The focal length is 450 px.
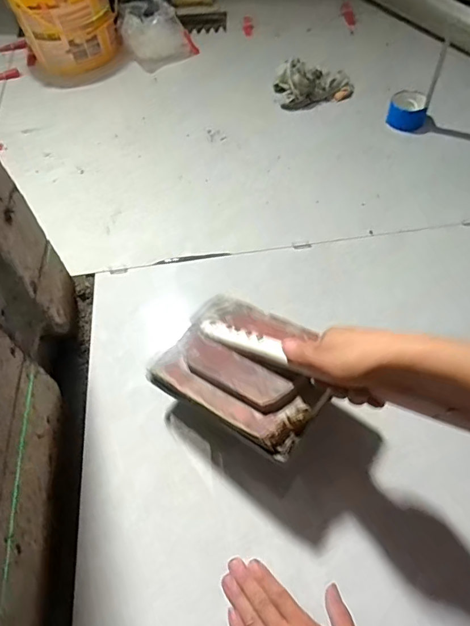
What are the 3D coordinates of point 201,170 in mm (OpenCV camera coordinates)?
(-66, -284, 902)

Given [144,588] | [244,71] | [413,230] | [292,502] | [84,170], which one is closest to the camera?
[144,588]

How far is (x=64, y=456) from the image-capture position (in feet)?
2.01

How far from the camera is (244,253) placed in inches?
30.86

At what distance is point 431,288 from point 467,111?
436mm

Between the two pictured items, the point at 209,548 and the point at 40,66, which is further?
the point at 40,66

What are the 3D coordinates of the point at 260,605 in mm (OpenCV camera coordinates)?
(28, 324, 501)

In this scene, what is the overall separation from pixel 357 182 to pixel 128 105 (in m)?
0.56

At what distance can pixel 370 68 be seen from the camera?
3.395 feet

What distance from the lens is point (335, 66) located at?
42.35 inches

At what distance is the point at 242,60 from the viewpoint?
1.09 m

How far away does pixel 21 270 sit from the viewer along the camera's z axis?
0.58 meters

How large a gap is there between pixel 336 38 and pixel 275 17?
0.19 metres

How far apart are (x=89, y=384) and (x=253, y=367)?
28.2cm

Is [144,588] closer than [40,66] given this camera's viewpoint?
Yes

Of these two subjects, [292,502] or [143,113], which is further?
[143,113]

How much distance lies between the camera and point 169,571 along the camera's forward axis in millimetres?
541

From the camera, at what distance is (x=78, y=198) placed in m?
0.87

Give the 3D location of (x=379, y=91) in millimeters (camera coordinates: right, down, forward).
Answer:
(313, -481, 979)

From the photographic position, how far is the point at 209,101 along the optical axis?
1022 mm

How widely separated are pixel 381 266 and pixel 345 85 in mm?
473

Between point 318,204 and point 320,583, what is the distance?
60.7 cm

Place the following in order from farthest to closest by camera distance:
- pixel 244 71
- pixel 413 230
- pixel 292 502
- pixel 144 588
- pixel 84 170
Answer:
pixel 244 71, pixel 84 170, pixel 413 230, pixel 292 502, pixel 144 588
